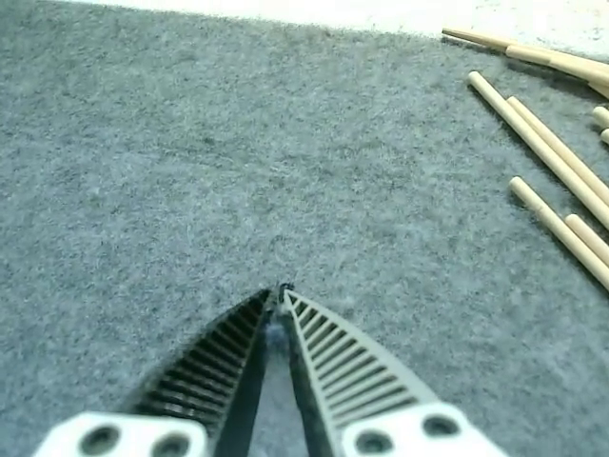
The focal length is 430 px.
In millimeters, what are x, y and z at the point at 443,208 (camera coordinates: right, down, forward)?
(61, -9, 188)

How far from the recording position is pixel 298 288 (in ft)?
0.594

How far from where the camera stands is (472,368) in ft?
0.520

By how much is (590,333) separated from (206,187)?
0.172 metres

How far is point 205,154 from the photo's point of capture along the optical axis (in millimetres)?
220

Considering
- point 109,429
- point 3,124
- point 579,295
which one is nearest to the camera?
point 109,429

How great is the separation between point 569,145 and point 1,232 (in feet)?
0.900

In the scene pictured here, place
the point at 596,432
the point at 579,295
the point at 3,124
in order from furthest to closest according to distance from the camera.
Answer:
the point at 3,124
the point at 579,295
the point at 596,432

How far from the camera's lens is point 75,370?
0.178m

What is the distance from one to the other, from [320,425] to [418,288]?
10.2 cm

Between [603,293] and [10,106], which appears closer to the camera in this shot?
[603,293]

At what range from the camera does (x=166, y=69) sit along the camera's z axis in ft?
0.830

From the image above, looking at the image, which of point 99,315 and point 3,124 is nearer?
point 99,315

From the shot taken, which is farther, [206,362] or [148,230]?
[148,230]

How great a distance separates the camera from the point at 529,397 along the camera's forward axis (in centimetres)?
15.2

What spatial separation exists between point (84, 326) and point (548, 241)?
0.198 m

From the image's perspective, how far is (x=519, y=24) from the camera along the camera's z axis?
0.758ft

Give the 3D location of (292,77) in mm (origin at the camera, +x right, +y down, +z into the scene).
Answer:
(-7, -83, 236)

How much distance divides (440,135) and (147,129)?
0.153m

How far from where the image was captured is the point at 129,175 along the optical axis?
22.0cm

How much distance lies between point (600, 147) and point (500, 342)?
10.3cm

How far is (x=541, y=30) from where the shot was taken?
0.227 metres

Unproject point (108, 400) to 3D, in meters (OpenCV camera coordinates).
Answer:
(-0.078, 0.068, 0.171)
